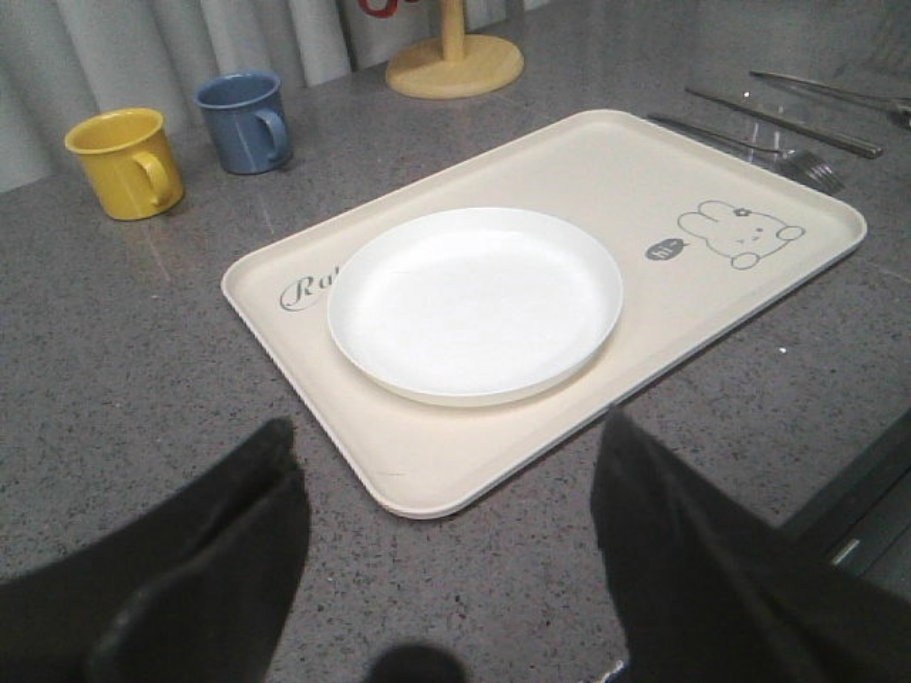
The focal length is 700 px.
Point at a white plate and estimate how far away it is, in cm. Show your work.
Position in the image: (470, 306)
Edges: (328, 307), (619, 307)
Apparent size = 619 − 328 = 291 px
Actual size ≈ 17.9 cm
Distance from the camera = focal length × actual size ÷ apparent size = 700 × 17.9 ÷ 291 = 43.1 cm
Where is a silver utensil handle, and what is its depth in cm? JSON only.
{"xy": [856, 145], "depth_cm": 54.9}
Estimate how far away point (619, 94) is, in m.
0.676
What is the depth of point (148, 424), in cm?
40.5
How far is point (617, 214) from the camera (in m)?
0.519
